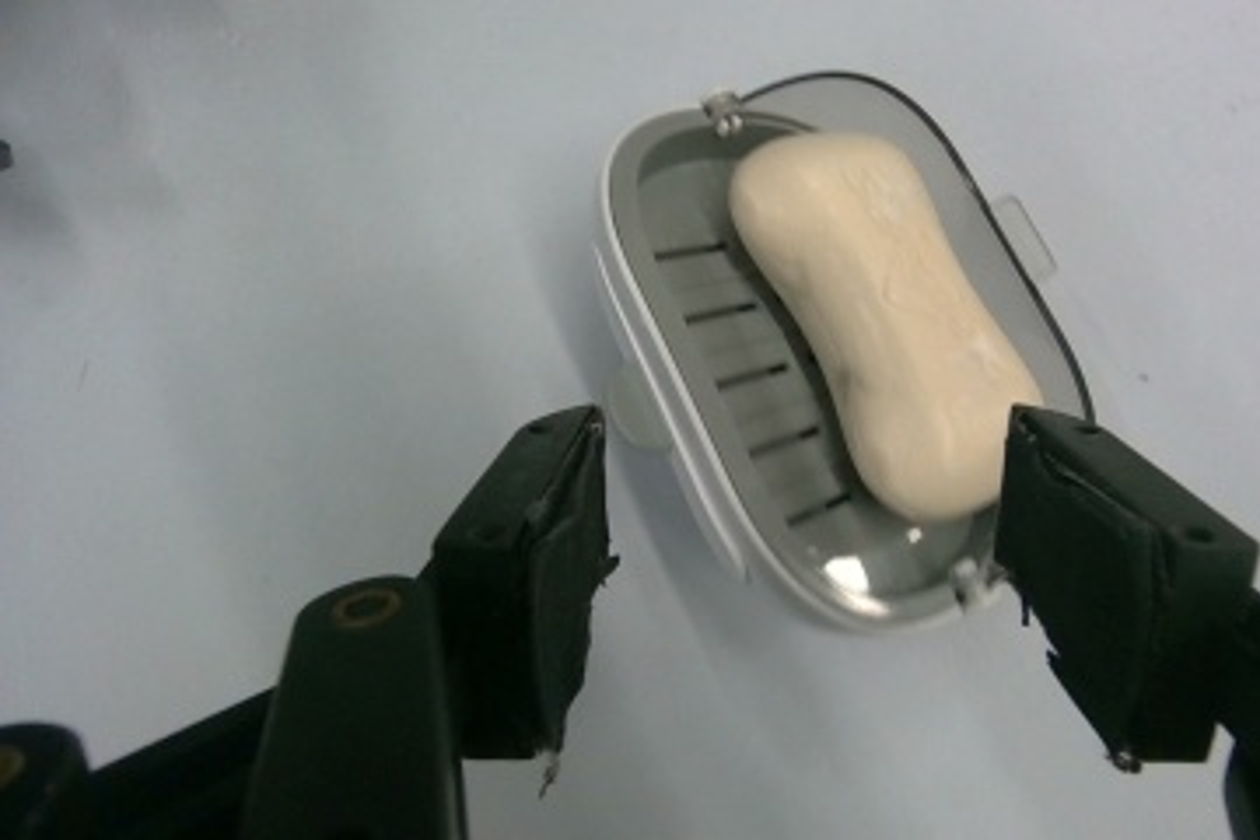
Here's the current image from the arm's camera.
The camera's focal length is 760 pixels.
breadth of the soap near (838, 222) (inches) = 1.4
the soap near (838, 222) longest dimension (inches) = 3.5
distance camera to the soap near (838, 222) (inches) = 6.3
